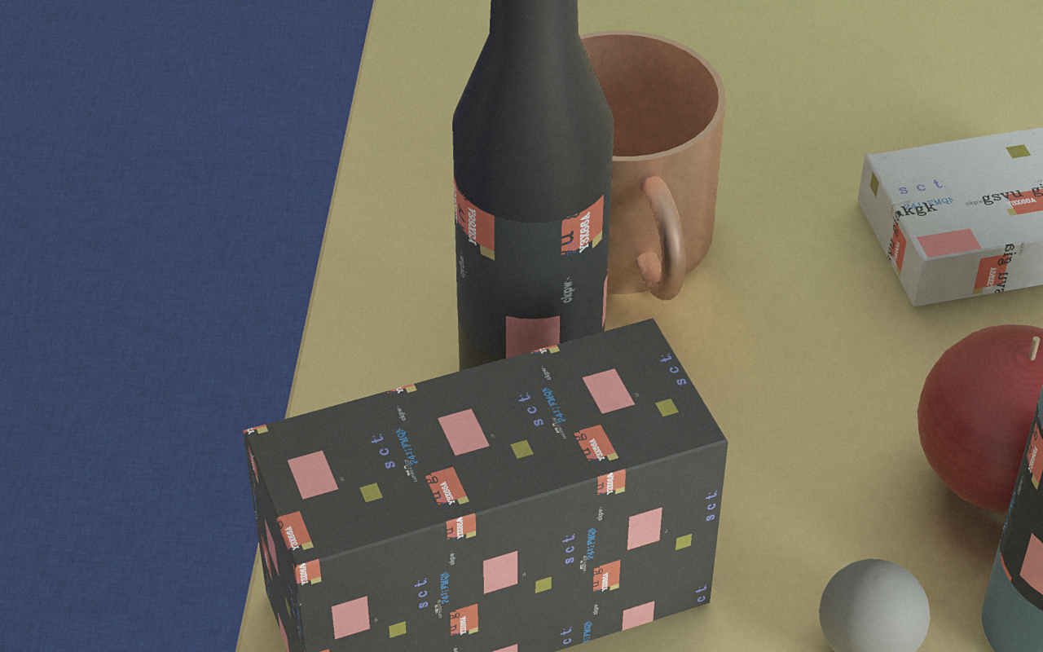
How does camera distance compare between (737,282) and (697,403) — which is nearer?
(697,403)

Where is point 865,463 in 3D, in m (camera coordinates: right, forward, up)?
(0.139, 0.810, -0.055)

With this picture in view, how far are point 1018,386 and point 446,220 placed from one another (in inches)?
11.10

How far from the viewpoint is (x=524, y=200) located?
0.73 metres

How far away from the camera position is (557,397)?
27.87 inches

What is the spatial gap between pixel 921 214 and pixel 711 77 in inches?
4.29

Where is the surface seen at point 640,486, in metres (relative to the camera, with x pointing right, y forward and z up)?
(0.041, 0.693, -0.056)

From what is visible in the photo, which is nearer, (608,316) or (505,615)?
(505,615)

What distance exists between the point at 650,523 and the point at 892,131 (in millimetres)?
322

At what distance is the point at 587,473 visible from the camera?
2.242 feet

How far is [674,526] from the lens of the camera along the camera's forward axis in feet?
2.35

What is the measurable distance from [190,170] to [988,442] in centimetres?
123.9

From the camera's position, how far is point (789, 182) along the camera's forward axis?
0.93 metres

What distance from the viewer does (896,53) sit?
1.00m

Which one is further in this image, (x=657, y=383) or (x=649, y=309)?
(x=649, y=309)

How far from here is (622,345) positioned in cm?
72.6

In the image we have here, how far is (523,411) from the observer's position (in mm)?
703

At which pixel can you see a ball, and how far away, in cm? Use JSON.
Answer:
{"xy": [874, 609], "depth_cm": 71.4}
